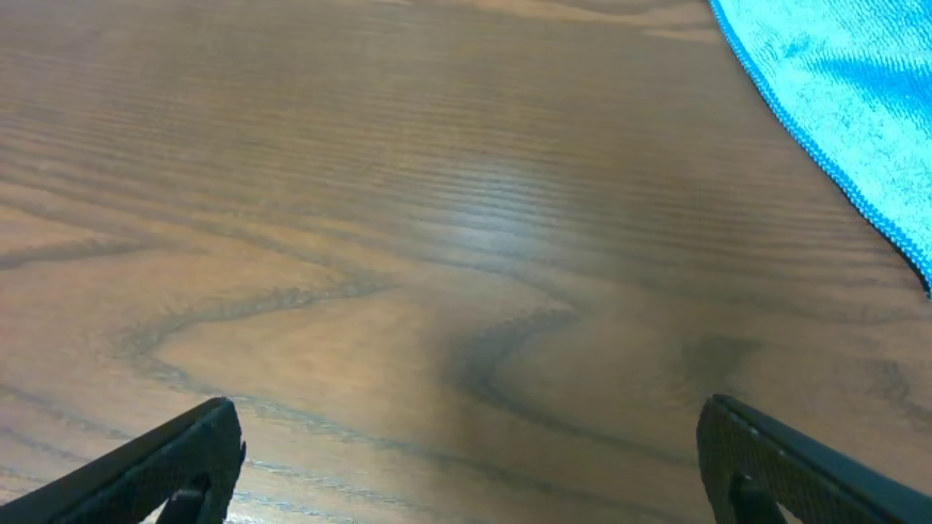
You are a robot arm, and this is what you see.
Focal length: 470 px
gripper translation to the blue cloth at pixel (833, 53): Right: 20.1 cm; up: 6.8 cm; forward: 20.8 cm
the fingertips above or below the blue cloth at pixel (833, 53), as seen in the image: Below
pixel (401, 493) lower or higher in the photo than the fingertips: Lower
